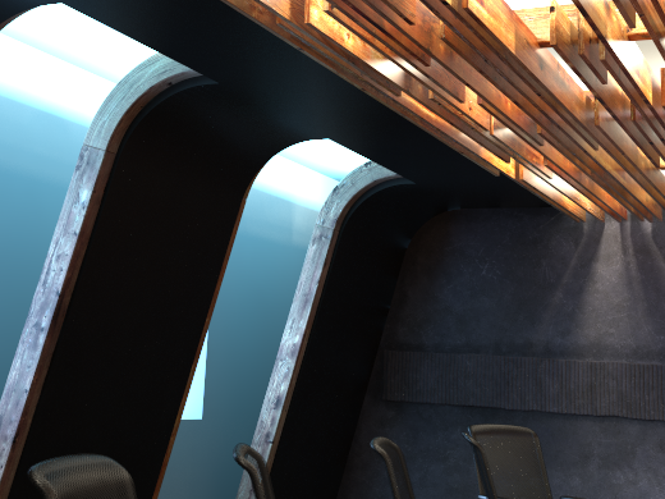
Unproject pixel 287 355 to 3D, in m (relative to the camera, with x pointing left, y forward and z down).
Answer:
(0.38, 9.46, 0.85)

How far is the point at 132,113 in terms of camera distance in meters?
6.45

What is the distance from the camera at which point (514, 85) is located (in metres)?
5.64

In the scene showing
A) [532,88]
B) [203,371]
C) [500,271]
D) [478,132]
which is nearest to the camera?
[532,88]

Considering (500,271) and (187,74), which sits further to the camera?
(500,271)

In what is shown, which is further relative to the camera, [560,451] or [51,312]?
[560,451]

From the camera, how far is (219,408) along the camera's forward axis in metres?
10.1

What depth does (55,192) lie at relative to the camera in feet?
25.9

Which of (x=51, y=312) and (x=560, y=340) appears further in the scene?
(x=560, y=340)

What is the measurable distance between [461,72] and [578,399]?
5.30m

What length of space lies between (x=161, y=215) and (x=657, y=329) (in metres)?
4.84

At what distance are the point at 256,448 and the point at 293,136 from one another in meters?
3.03

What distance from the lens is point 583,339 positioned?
33.4 feet

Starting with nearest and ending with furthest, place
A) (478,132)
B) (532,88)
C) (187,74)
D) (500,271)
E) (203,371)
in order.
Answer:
(532,88) < (187,74) < (478,132) < (203,371) < (500,271)

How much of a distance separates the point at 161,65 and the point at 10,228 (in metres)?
1.86

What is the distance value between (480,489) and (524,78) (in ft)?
10.2

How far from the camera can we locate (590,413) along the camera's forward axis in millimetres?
10064

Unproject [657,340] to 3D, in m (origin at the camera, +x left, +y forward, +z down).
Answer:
(-2.72, 9.93, 0.73)

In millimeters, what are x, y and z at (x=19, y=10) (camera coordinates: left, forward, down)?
(1447, 5018, -1092)

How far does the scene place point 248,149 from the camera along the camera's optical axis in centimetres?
755

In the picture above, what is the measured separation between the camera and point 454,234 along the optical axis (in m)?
10.7

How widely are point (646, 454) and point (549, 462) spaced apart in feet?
2.65

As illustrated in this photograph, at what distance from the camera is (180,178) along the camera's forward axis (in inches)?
281
